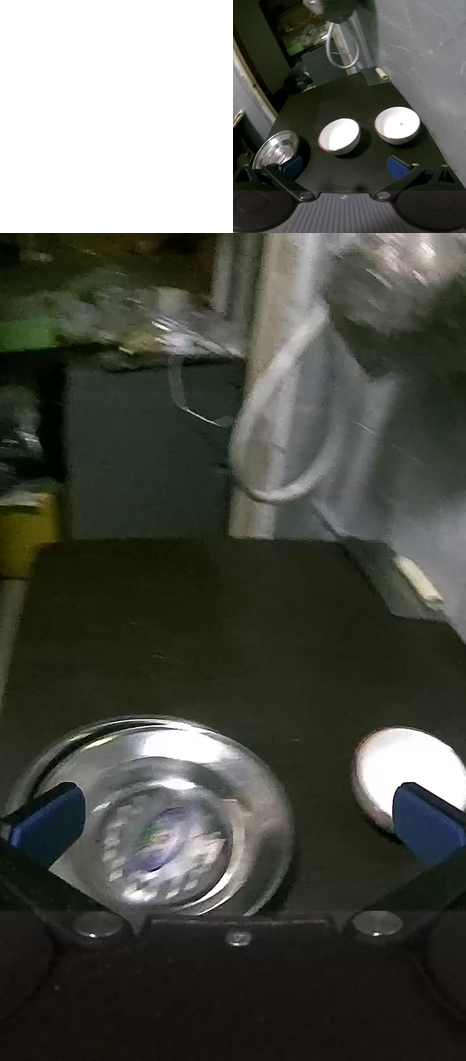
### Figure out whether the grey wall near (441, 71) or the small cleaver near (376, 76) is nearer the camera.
That's the grey wall.

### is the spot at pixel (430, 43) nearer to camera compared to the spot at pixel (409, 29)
yes

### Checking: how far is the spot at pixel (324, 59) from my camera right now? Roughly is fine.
About 1.12 m from the camera.

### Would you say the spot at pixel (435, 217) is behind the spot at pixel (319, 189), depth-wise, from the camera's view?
no

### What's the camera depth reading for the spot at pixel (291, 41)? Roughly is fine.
It's about 1.69 m away.

